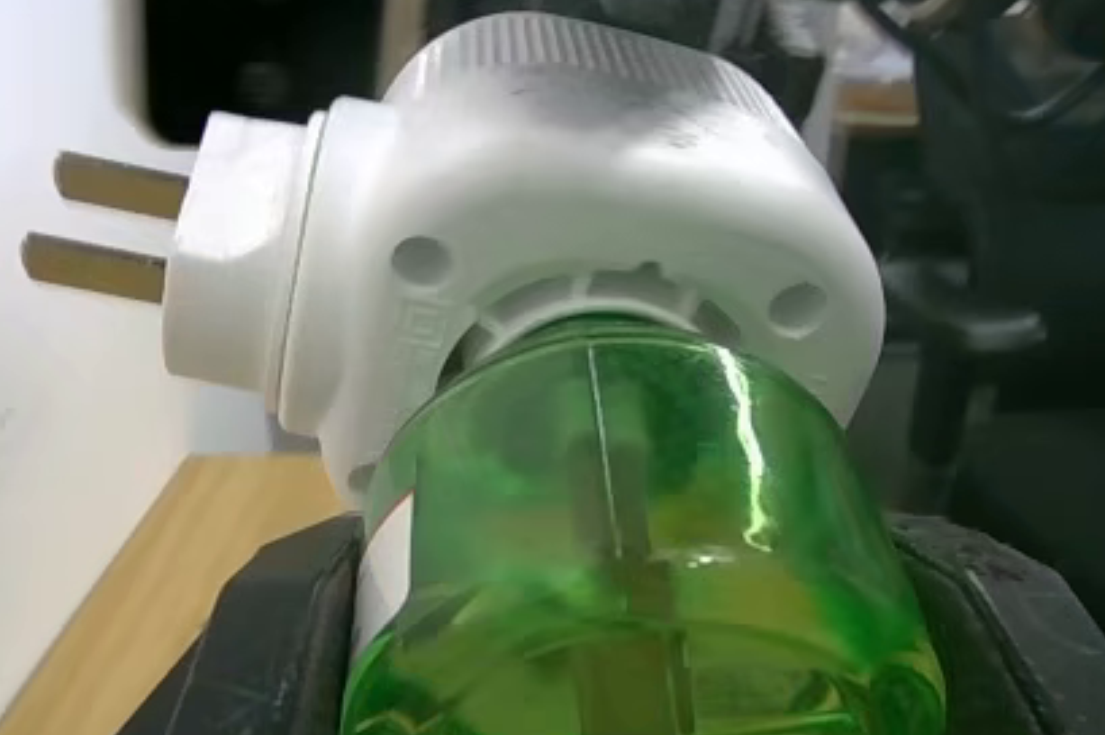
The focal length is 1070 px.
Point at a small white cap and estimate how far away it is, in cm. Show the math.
Location: (239, 228)
Opposite edges: (213, 381), (255, 120)
Apparent size = sqrt((255 - 213)^2 + (381 - 120)^2) = 264 px
True size ≈ 2.7 cm
Distance = focal length * true size / apparent size = 1070 * 2.7 / 264 = 10.9 cm
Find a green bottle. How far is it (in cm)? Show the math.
Location: (647, 687)
Opposite edges: (361, 588), (932, 656)
Apparent size = sqrt((932 - 361)^2 + (656 - 588)^2) = 575 px
True size ≈ 3.9 cm
Distance = focal length * true size / apparent size = 1070 * 3.9 / 575 = 7.3 cm
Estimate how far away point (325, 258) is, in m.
0.100
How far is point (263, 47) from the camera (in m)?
0.169
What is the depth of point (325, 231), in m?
0.100
